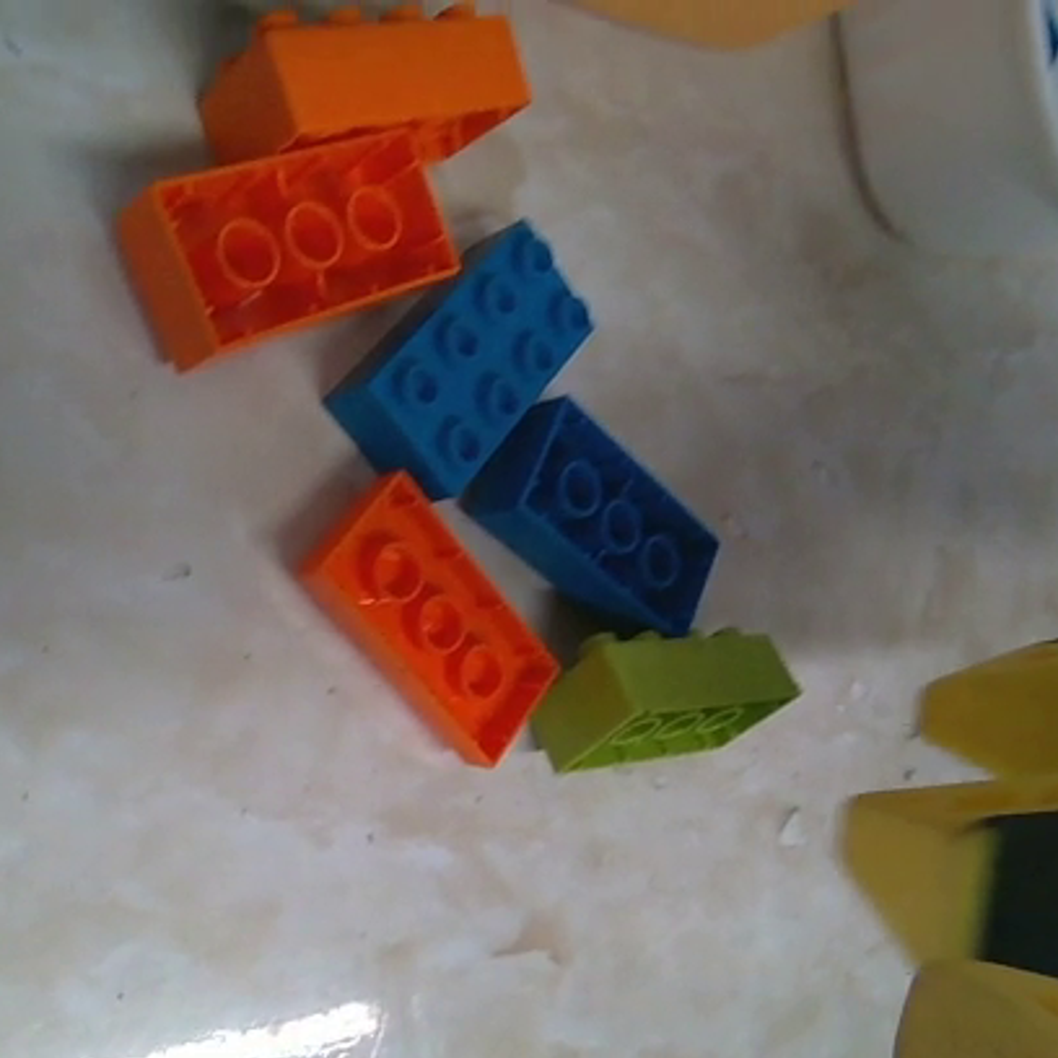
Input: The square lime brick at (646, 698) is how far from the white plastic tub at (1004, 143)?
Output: 21.9 cm
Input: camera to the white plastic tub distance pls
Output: 30.4 cm
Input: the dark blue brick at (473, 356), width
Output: 3.2 cm
